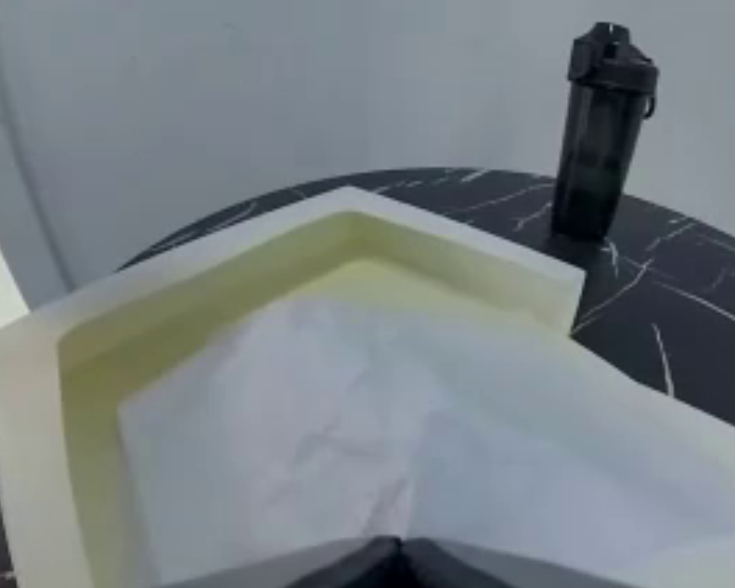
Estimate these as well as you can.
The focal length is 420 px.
depth order the spot at <82, 140> vs the dark bottle located at <605, 137> - farther = spot at <82, 140>
deeper of the spot at <402, 143> and the spot at <235, 4> = spot at <402, 143>
the spot at <502, 282> or the spot at <1, 229> nearer camera = spot at <502, 282>
estimated depth of the spot at <243, 57> (meters) = 1.007
